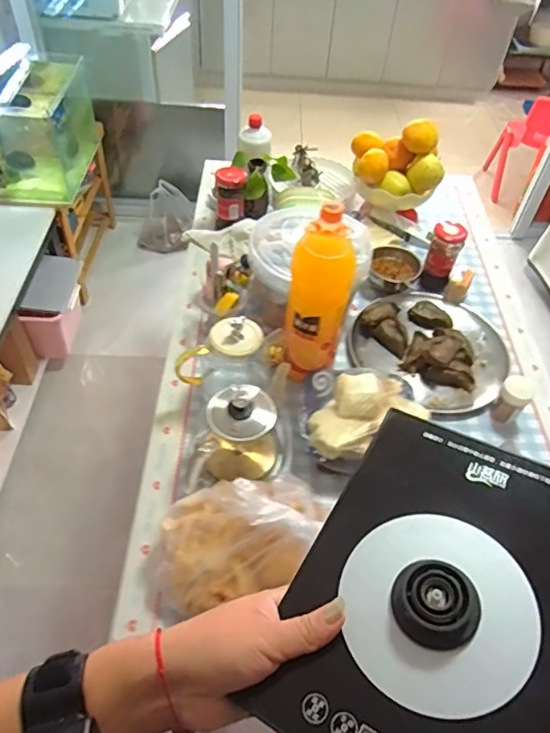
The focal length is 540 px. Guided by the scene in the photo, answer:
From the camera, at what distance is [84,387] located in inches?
73.72

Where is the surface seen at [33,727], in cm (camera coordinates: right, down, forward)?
(-14.2, 21.3, 31.7)

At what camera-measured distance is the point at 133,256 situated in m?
2.227

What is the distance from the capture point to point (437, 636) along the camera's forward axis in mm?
342

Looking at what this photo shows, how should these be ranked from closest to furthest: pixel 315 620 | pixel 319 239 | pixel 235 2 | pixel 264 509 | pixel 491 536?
1. pixel 315 620
2. pixel 491 536
3. pixel 264 509
4. pixel 319 239
5. pixel 235 2

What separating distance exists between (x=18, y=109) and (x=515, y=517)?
1802mm

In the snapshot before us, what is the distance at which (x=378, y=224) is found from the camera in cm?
117.5

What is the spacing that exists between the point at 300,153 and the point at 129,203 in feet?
4.223

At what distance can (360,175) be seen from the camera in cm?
112.8

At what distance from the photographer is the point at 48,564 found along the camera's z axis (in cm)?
164.0

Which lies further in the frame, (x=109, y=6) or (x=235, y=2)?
(x=109, y=6)

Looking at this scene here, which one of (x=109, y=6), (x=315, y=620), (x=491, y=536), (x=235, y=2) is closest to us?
(x=315, y=620)

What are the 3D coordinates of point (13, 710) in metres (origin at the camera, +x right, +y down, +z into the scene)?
(-0.158, 0.208, 0.324)

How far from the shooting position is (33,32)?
1.729 metres

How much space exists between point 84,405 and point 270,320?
3.553 ft

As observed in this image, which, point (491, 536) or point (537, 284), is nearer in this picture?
point (491, 536)

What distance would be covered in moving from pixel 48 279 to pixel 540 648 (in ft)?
5.940

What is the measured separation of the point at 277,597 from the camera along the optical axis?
38.5 centimetres

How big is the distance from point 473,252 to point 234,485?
82.1 cm

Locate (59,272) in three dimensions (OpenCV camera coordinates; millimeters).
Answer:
(-733, -319, 1832)

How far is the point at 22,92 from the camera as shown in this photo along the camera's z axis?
169.4cm

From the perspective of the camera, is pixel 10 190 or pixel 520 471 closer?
pixel 520 471

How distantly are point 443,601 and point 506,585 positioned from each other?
0.053 meters
